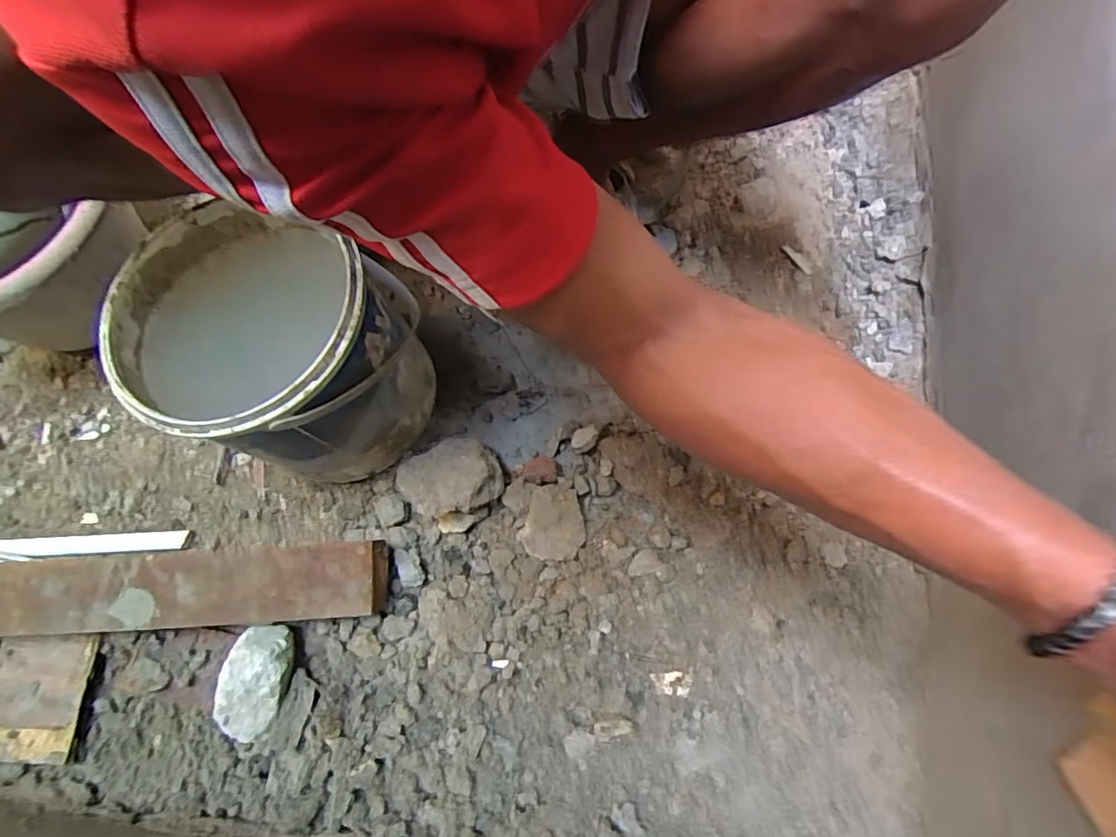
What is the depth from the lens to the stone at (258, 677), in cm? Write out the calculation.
Edges: (280, 624), (235, 742)
Actual size across the view ~ 10.0 cm
Apparent size = sqrt((280 - 235)**2 + (742 - 624)**2) = 126 px
Focal length ~ 570 px
Depth = focal length * actual size / apparent size = 570 * 10.0 / 126 = 45.2 cm
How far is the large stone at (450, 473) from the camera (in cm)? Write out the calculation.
Edges: (405, 499), (495, 455)
Actual size across the view ~ 9.0 cm
Apparent size = sqrt((495 - 405)**2 + (499 - 455)**2) = 100 px
Depth = focal length * actual size / apparent size = 570 * 9.0 / 100 = 51.3 cm
